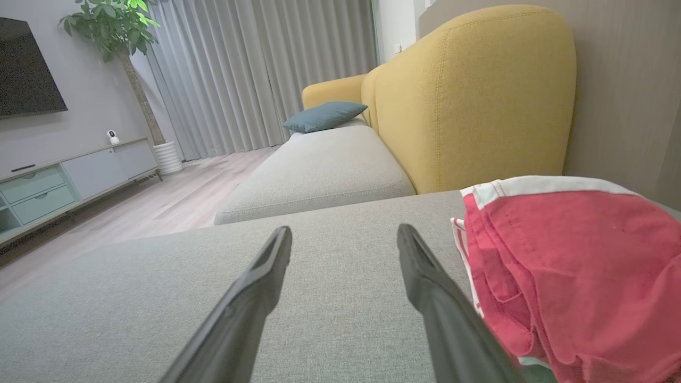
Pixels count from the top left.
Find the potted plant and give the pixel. (114, 26)
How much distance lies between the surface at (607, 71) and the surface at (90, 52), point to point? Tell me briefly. I'd say 399 centimetres.
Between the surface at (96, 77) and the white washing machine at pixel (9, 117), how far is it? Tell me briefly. I can't spot any white washing machine.
